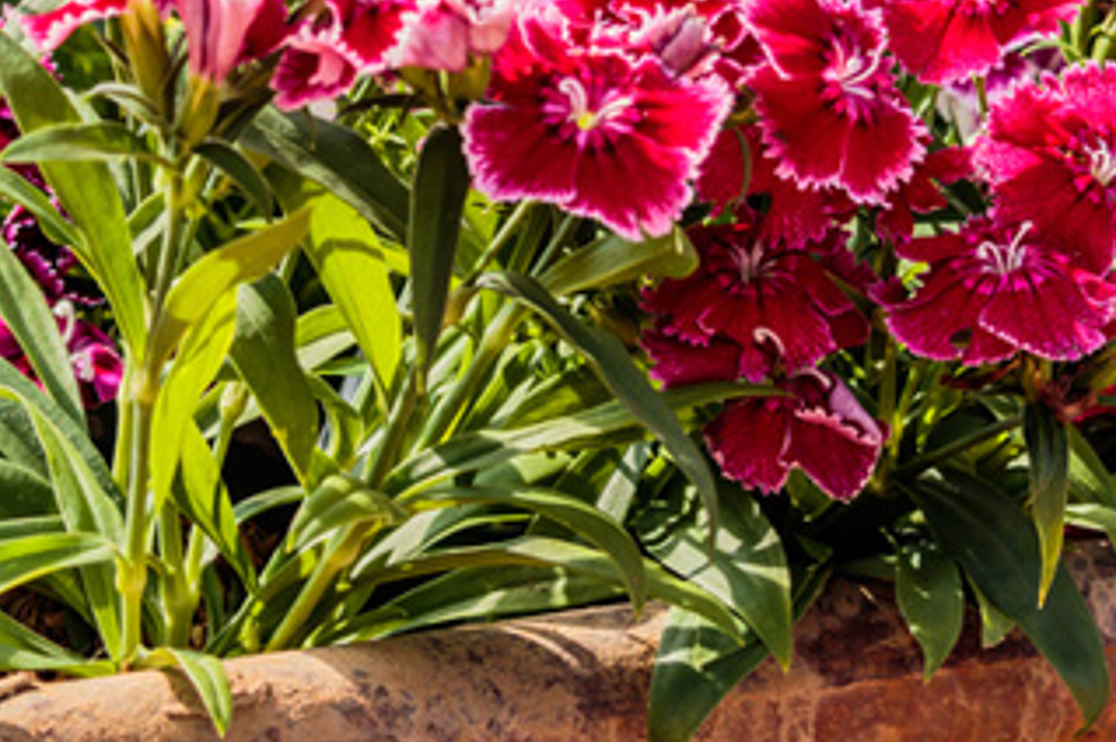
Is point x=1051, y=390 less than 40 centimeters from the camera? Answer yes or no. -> no
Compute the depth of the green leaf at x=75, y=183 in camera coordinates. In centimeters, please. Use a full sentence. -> From the lens, the green leaf at x=75, y=183 is about 62.5 centimeters away.
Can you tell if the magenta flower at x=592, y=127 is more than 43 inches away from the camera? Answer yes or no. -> no
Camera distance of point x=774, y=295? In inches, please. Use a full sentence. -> Seen from the camera, point x=774, y=295 lies at a depth of 24.3 inches.
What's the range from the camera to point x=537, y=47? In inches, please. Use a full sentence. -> Point x=537, y=47 appears at a camera distance of 22.8 inches.
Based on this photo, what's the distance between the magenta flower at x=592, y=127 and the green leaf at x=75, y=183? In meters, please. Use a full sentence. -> The real-world distance between the magenta flower at x=592, y=127 and the green leaf at x=75, y=183 is approximately 0.087 meters.
